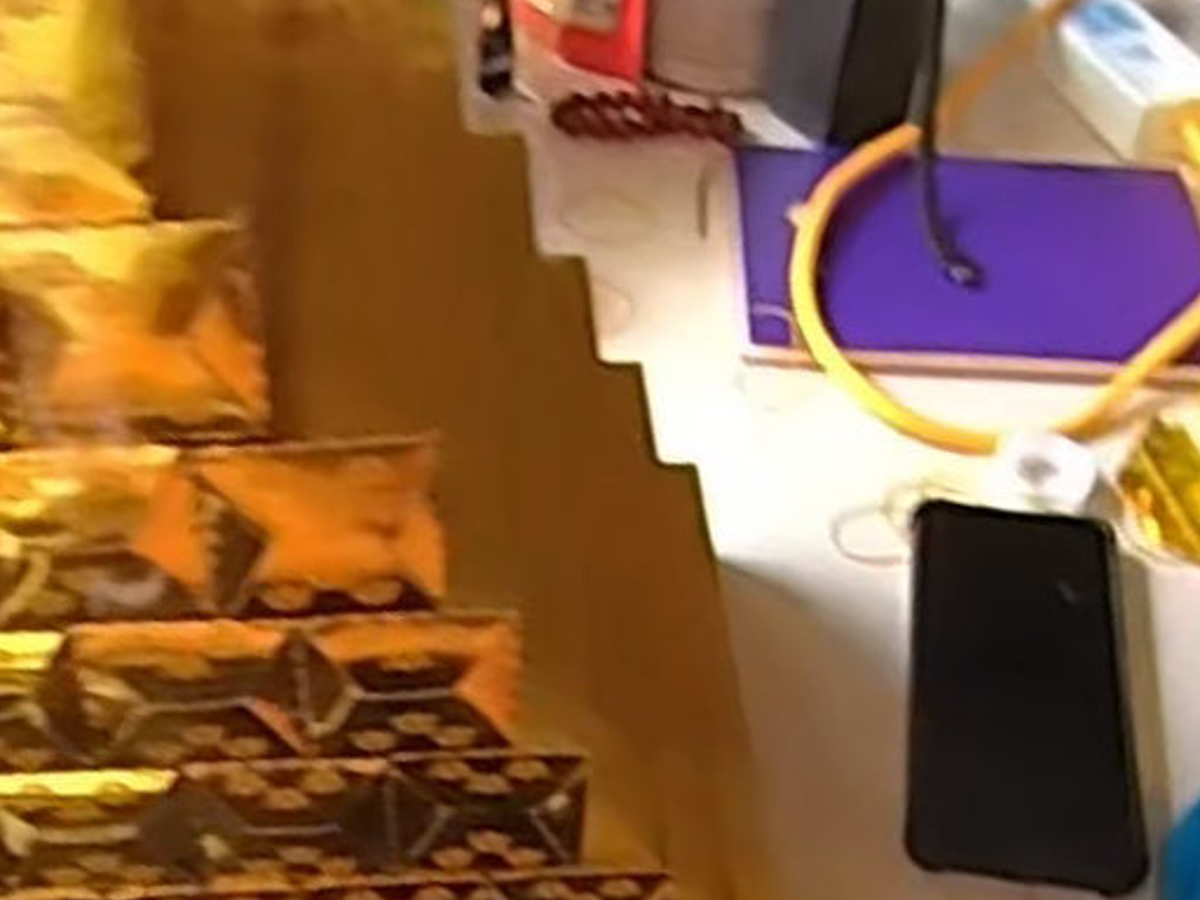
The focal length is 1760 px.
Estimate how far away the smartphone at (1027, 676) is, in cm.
60.6
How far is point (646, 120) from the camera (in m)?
0.83
